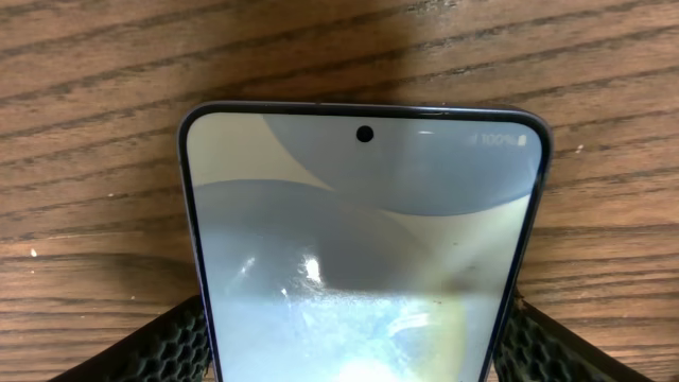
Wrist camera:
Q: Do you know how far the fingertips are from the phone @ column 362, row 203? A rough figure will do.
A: 0.04 m.
